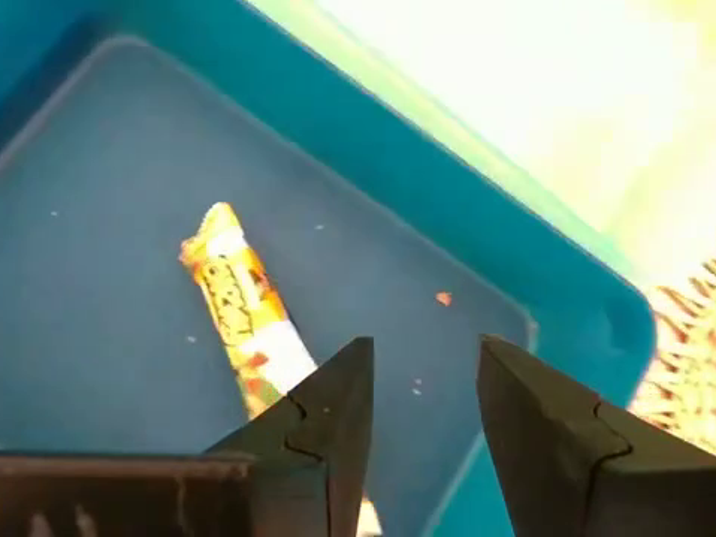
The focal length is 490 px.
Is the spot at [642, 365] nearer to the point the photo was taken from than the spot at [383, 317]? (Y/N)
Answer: Y.
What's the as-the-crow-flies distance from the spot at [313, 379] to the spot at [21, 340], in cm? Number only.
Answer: 16.7
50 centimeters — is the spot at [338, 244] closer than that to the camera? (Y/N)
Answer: Y.
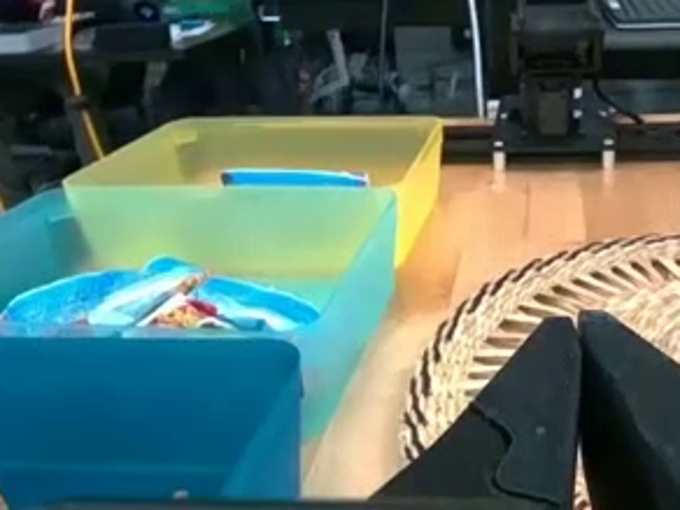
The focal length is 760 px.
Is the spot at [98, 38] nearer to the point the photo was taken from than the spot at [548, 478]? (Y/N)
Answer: N.
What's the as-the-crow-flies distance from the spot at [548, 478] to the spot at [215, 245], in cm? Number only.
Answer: 51.9
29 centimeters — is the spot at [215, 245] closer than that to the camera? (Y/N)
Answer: N.
